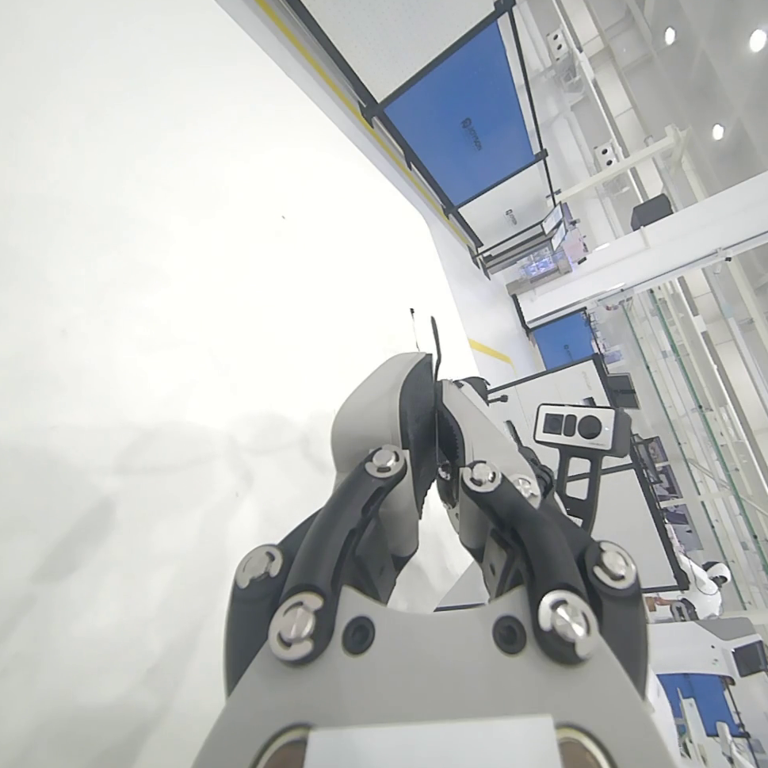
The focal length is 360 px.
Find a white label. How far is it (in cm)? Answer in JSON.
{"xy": [498, 745], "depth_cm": 4.8}
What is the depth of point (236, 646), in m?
0.064
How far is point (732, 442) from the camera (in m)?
4.175
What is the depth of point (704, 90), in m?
3.308
